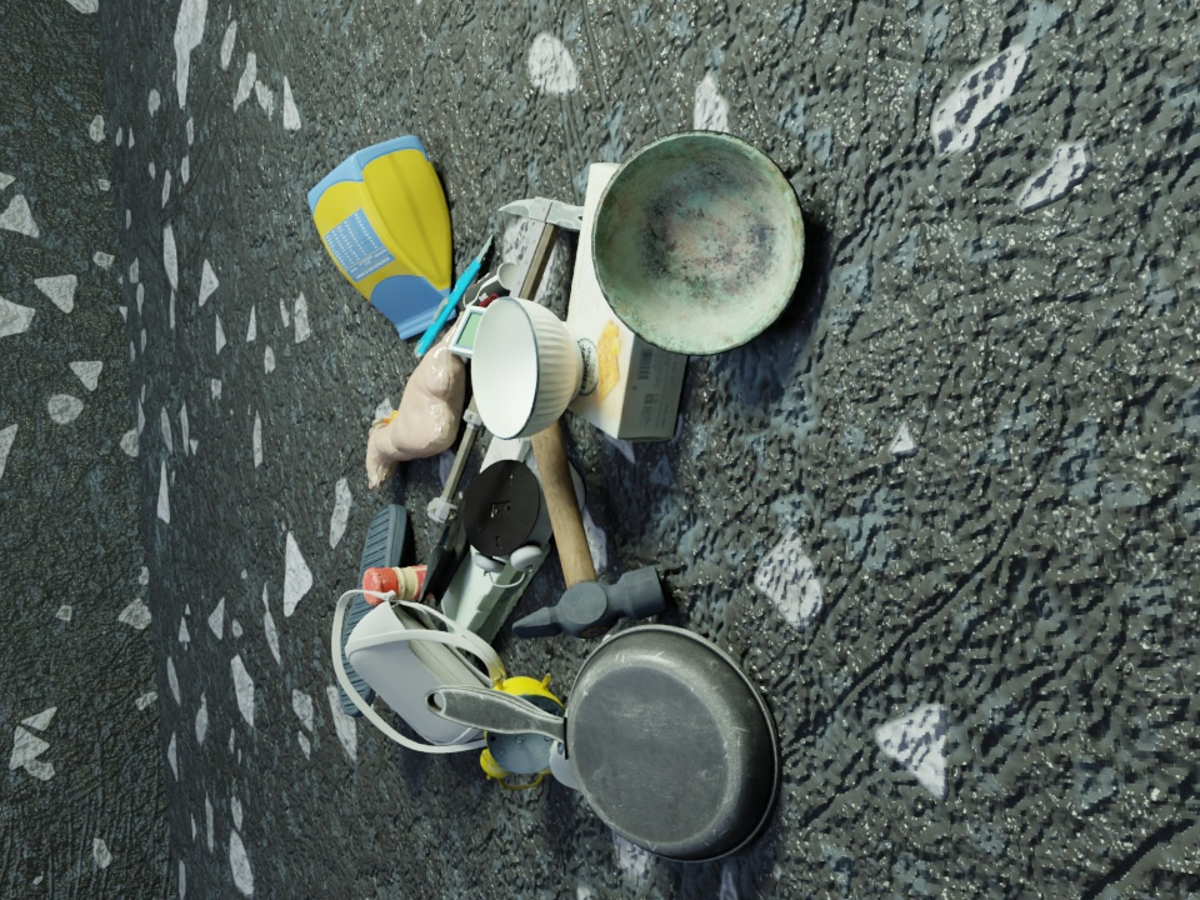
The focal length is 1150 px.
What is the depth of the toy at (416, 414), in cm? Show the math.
Opposite edges: (458, 320), (370, 488)
True size ≈ 22.0 cm
Apparent size = √((458 − 370)² + (488 − 320)²) = 190 px
Depth = focal length × true size ÷ apparent size = 1150 × 22.0 ÷ 190 = 133.2 cm
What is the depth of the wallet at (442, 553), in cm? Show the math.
Opposite edges: (459, 505), (428, 603)
True size ≈ 11.2 cm
Apparent size = √((459 − 428)² + (603 − 505)²) = 103 px
Depth = focal length × true size ÷ apparent size = 1150 × 11.2 ÷ 103 = 125.0 cm
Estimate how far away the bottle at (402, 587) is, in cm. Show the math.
Opposite edges: (361, 581), (435, 578)
True size ≈ 8.3 cm
Apparent size = √((435 − 361)² + (581 − 578)²) = 74 px
Depth = focal length × true size ÷ apparent size = 1150 × 8.3 ÷ 74 = 129.0 cm
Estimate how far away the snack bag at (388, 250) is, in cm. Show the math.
Opposite edges: (348, 156), (431, 322)
True size ≈ 21.4 cm
Apparent size = √((431 − 348)² + (322 − 156)²) = 186 px
Depth = focal length × true size ÷ apparent size = 1150 × 21.4 ÷ 186 = 132.3 cm
